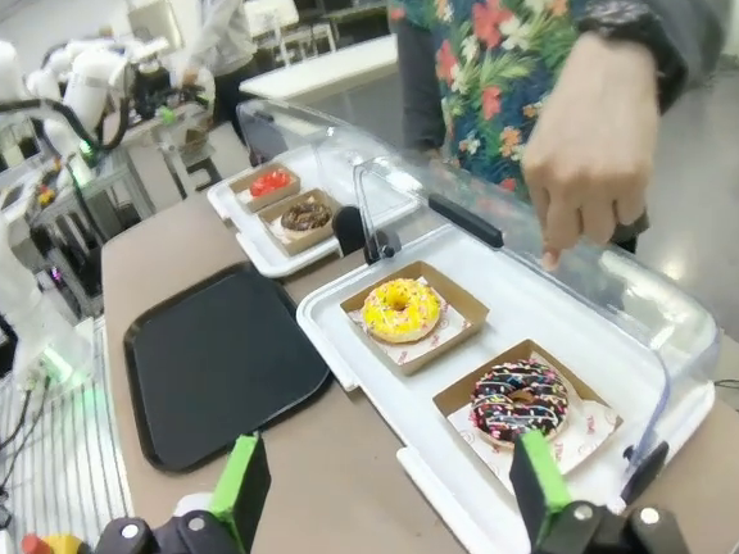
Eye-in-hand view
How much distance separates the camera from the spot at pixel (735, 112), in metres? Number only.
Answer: 2.591
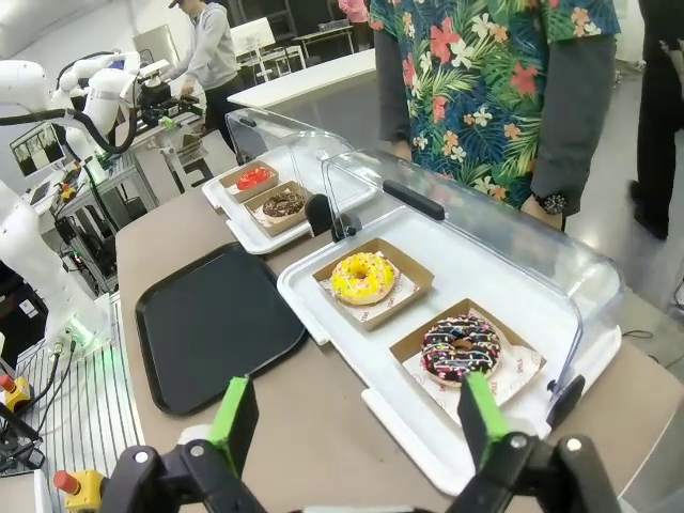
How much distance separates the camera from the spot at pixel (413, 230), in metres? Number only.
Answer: 0.668
